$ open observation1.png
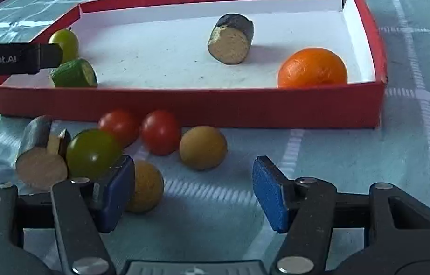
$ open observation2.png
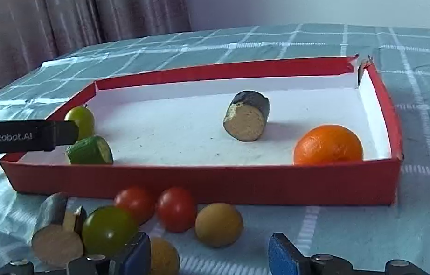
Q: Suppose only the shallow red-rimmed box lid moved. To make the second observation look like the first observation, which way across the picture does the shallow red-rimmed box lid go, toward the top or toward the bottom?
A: toward the top
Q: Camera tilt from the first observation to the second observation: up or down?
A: up
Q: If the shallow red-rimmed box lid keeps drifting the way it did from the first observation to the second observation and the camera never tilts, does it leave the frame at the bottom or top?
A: bottom
